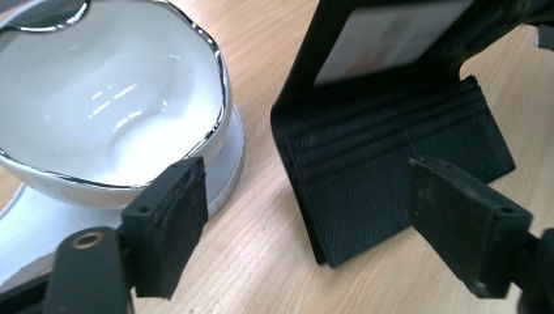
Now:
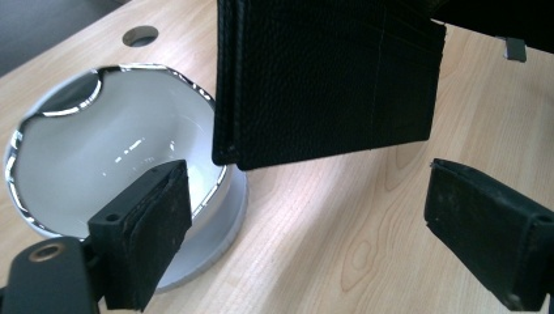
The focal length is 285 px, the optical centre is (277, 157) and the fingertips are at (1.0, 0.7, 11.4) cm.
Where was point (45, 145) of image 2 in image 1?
[19, 68]
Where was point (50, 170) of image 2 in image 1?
[26, 100]
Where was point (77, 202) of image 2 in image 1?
[57, 144]
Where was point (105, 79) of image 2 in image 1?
[91, 2]
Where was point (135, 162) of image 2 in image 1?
[125, 110]
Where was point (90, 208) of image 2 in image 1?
[72, 154]
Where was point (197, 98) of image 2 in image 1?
[194, 37]
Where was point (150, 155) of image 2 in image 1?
[142, 104]
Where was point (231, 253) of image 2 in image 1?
[220, 217]
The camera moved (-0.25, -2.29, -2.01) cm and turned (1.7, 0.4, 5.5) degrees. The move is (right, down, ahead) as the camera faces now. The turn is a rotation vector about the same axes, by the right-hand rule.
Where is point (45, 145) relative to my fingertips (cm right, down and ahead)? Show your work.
Match in image 1: (19, 68)
Lens distortion: small
Corrected for the turn = (19, 68) rotated by (-1.7, -0.4, -5.5) degrees = (10, 102)
Disparity in y = 102 − 145 = -43 px
Pixels from centre = 102 − 157 = -55 px
Depth = (focal length × move down − pixels from centre × move ahead) ÷ disparity = (285 × (-2.29) − (-55) × (-2.01)) ÷ (-43) = (-652.65 − 110.55) ÷ (-43) = -763.2 ÷ (-43) = 17.7 cm
Right of the camera ≈ -14.6 cm
Down from the camera ≈ -0.7 cm
Offset = (right, down, depth) − fingertips = (-14.6, -0.7, 17.7) − (1.0, 0.7, 11.4) = (-15.6, -1.4, 6.3) cm
Between the fingers? no
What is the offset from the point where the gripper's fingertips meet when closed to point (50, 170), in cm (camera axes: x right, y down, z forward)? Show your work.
Match in image 1: (26, 100)
Lens distortion: small
Corrected for the turn = (26, 100) rotated by (-1.7, -0.4, -5.5) degrees = (20, 133)
Disparity in y = 133 − 170 = -37 px
Pixels from centre = 133 − 157 = -24 px
Depth = (focal length × move down − pixels from centre × move ahead) ÷ disparity = (285 × (-2.29) − (-24) × (-2.01)) ÷ (-37) = (-652.65 − 48.24) ÷ (-37) = -700.89 ÷ (-37) = 18.9 cm
Right of the camera ≈ -15.3 cm
Down from the camera ≈ 0.9 cm
Offset = (right, down, depth) − fingertips = (-15.3, 0.9, 18.9) − (1.0, 0.7, 11.4) = (-16.3, 0.2, 7.5) cm
Between the fingers? no
